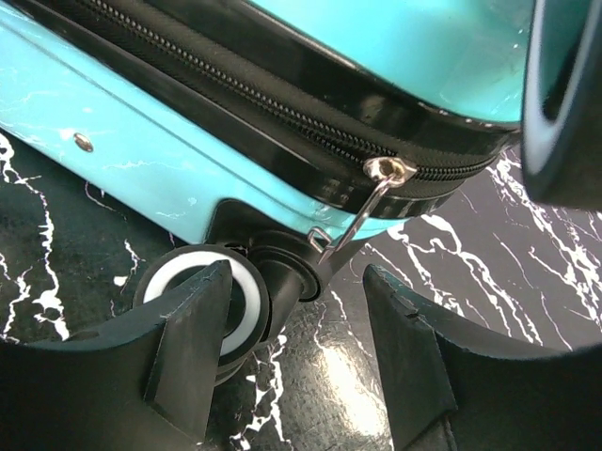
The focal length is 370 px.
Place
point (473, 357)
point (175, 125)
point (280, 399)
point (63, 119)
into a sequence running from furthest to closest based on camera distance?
point (280, 399), point (63, 119), point (175, 125), point (473, 357)

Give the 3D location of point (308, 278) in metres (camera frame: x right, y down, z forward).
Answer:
(0.003, 0.024, 0.180)

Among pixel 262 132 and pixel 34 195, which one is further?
pixel 34 195

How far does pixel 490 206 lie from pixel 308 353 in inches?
9.19

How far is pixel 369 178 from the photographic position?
0.373 ft

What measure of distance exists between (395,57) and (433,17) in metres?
0.01

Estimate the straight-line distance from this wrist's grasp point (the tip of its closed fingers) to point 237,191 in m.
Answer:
0.04

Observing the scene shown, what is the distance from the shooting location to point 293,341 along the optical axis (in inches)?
7.99

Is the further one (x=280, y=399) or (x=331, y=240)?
(x=280, y=399)

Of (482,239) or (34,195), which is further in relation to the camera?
(482,239)

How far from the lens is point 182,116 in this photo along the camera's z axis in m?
0.13

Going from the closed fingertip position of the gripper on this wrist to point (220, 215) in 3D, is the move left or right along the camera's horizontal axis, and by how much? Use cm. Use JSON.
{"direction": "left", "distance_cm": 3.5}

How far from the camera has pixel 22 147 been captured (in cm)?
20.1

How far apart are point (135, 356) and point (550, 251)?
0.38m

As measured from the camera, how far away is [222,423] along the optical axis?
0.559 ft

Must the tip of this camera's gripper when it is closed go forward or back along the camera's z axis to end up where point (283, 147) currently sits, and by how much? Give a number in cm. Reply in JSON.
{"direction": "back", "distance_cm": 3.3}

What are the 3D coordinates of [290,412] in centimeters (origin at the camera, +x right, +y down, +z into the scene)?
(-0.6, 9.3, 18.4)

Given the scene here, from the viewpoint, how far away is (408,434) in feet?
0.31

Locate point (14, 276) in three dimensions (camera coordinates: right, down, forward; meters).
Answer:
(-0.134, 0.022, 0.169)

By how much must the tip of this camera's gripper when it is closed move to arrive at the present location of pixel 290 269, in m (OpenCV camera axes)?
(-0.004, 0.000, 0.027)

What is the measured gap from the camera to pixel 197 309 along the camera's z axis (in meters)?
0.10

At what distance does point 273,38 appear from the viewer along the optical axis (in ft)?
0.30

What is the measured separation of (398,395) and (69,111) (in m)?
0.17

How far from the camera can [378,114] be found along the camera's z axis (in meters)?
0.10

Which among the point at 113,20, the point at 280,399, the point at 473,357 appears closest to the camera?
the point at 473,357

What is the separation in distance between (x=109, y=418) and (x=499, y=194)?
1.215ft

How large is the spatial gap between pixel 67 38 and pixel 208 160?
0.197 feet
